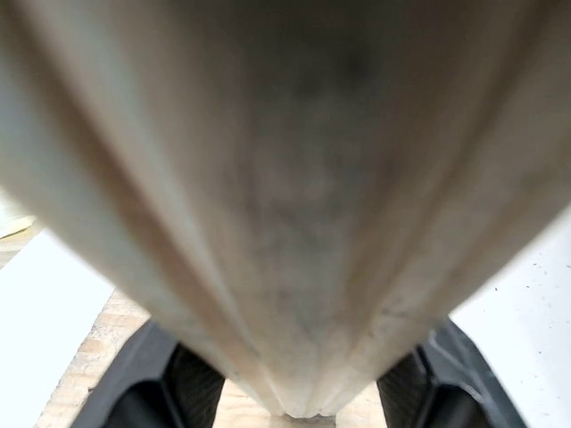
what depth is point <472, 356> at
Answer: about 61 mm
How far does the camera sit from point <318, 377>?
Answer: about 70 mm
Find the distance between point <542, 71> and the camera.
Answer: about 32 mm
